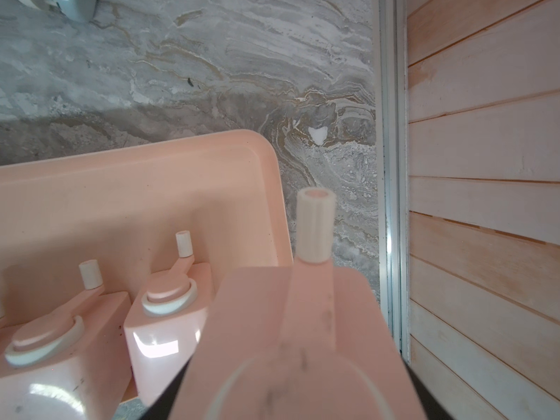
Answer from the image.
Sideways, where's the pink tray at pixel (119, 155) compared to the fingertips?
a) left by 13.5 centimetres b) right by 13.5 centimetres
a)
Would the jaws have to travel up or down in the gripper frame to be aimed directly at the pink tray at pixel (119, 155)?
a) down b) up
b)
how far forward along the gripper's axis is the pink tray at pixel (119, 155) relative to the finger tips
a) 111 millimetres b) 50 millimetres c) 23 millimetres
a)
